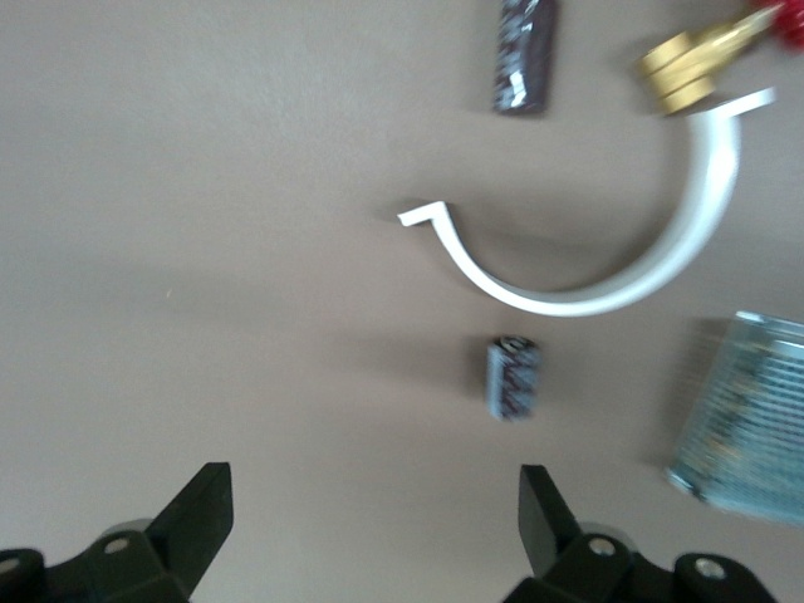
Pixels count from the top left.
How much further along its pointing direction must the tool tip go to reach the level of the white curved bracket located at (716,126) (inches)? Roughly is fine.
Still 4 in.

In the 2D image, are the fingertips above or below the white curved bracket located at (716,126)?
The fingertips appear below the white curved bracket located at (716,126) in the 2D image.

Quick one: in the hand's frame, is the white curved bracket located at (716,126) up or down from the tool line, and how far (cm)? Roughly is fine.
Go 15 cm up.

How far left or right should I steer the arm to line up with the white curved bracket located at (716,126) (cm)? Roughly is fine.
Around 17 cm right.

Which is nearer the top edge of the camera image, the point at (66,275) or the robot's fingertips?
The point at (66,275) is closer to the top edge than the robot's fingertips.

